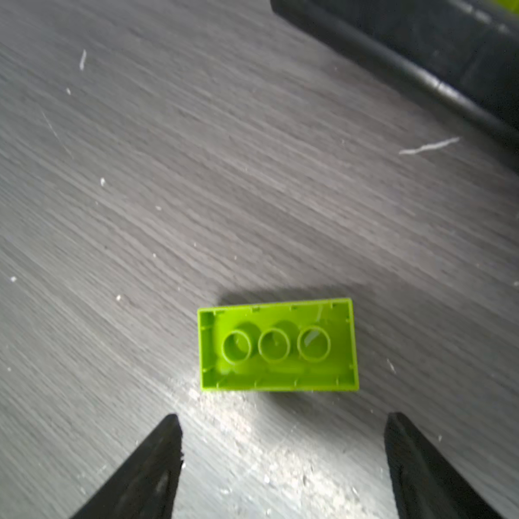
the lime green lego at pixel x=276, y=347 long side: 6.3 centimeters
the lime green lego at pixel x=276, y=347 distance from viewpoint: 11.8 centimeters
